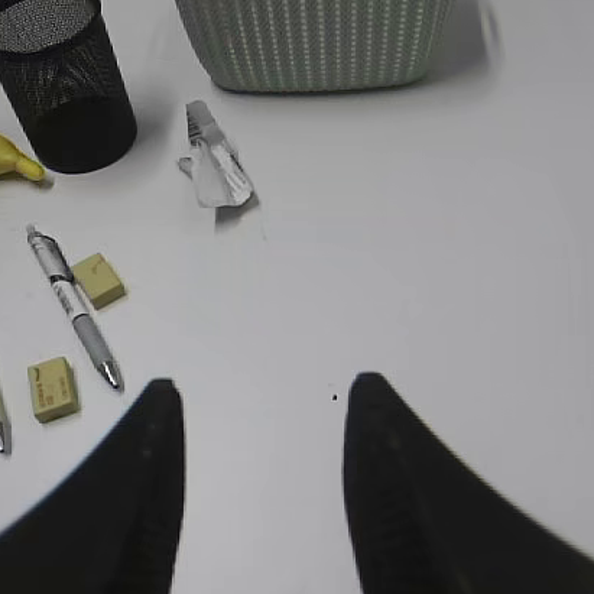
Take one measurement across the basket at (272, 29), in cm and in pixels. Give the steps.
True size ≈ 17.3 cm
Edge pixels: (187, 28), (442, 28)
Size in pixels = 442 - 187 = 255 px
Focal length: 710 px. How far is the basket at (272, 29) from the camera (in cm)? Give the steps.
Distance = focal length * true size / size in pixels = 710 * 17.3 / 255 = 48.2 cm
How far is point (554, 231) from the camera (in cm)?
41.4
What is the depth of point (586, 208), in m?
0.422
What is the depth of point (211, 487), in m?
0.341
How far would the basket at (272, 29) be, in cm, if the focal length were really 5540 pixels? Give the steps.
Distance = focal length * true size / size in pixels = 5540 * 17.3 / 255 = 375.9 cm
